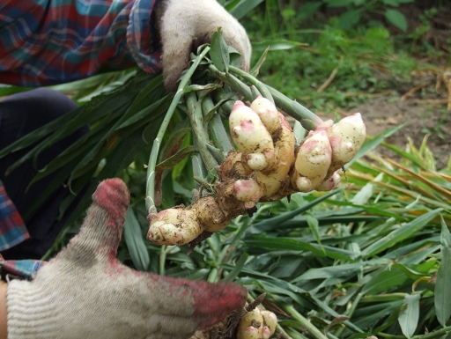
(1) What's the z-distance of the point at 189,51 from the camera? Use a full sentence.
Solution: Relative to the camera, the point at 189,51 sits at a depth of 0.970 metres.
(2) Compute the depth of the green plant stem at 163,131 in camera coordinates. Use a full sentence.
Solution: As far as I can tell, the green plant stem at 163,131 is 0.828 metres from the camera.
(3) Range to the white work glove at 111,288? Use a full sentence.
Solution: From the viewpoint of this photo, the white work glove at 111,288 is 0.725 metres away.
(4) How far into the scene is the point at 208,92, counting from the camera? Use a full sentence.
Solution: In this image, the depth of the point at 208,92 is roughly 0.884 metres.
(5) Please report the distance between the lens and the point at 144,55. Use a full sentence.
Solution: From where the picture was taken, the point at 144,55 is about 1.027 metres away.
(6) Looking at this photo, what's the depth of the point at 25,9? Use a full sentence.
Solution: Relative to the camera, the point at 25,9 sits at a depth of 1.010 metres.
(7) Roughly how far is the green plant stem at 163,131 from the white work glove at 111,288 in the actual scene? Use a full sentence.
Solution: A string stretched from the green plant stem at 163,131 to the white work glove at 111,288 would measure 0.177 metres.
